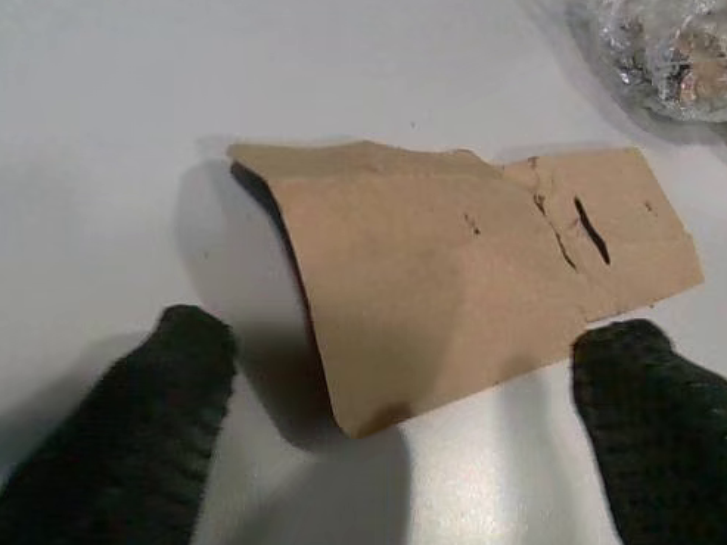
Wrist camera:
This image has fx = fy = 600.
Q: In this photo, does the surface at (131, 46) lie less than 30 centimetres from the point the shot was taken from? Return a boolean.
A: True
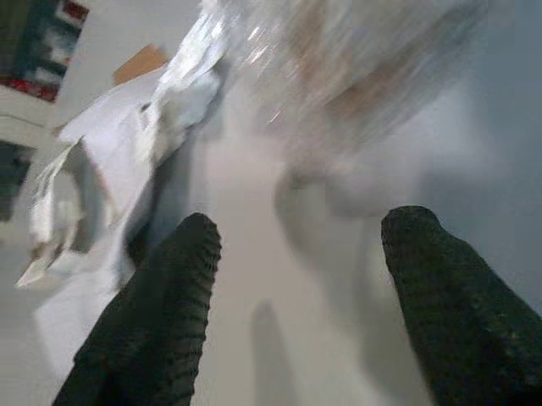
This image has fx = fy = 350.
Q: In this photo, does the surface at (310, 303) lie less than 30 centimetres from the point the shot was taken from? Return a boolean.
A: True
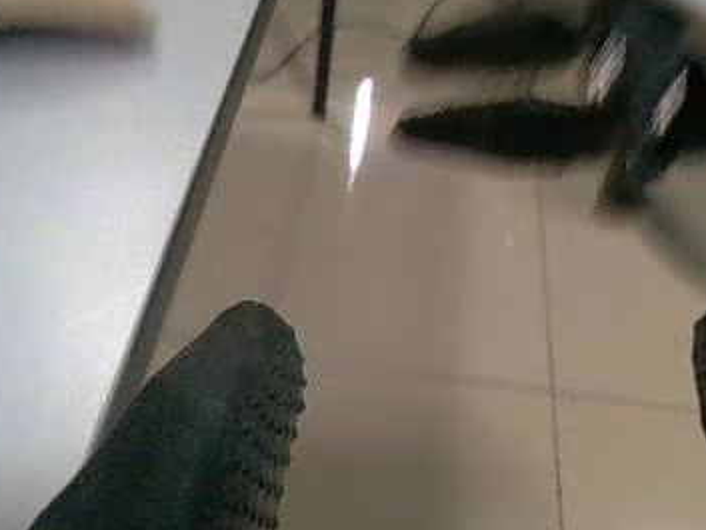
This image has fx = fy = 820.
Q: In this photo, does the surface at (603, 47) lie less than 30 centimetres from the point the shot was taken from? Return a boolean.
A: True
